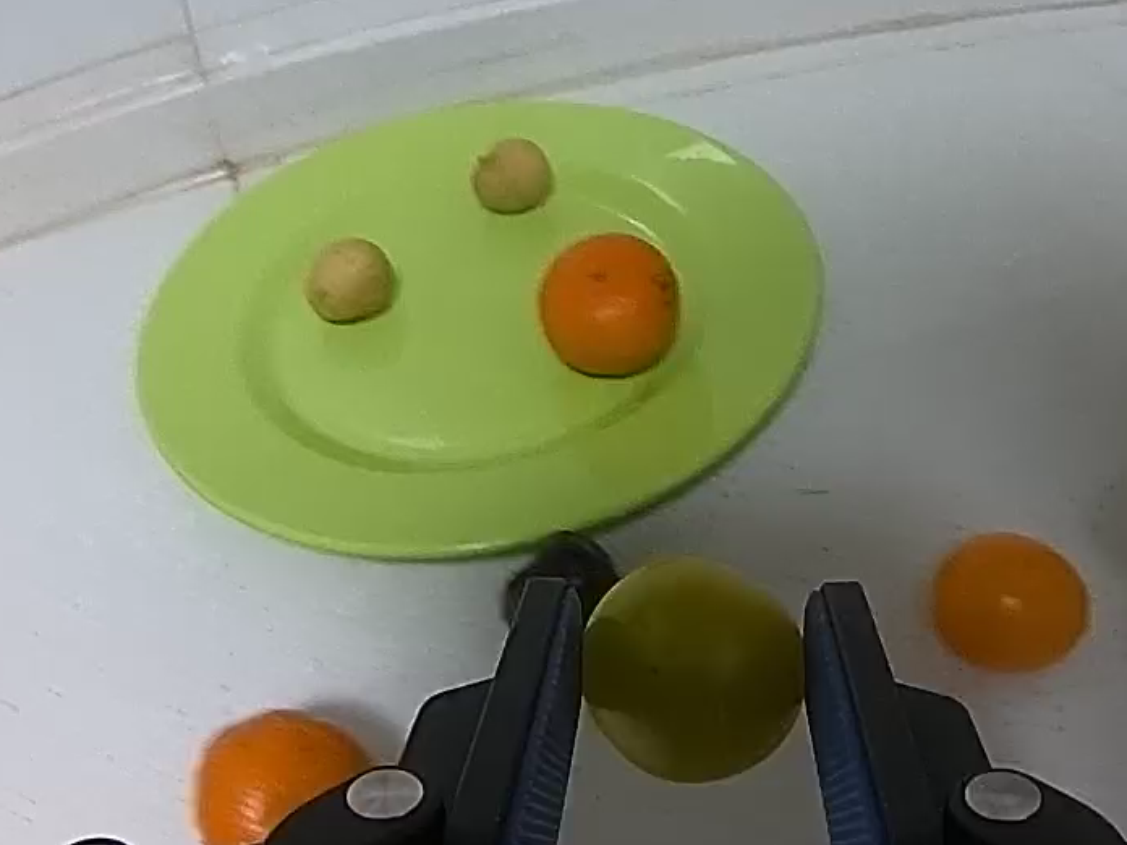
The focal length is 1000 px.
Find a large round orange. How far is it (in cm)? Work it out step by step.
Pixel: (608, 292)
Endpoints: (608, 233), (608, 376)
Apparent span = 376 − 233 = 143 px
True span ≈ 4.0 cm
Distance = focal length × true span / apparent span = 1000 × 4.0 / 143 = 28.0 cm
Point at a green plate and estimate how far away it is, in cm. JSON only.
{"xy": [420, 431], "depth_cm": 27.5}
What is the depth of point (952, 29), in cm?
48.8
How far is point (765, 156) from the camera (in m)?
0.392
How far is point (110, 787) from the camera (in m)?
0.193
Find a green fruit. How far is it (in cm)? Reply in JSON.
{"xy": [688, 649], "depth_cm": 11.3}
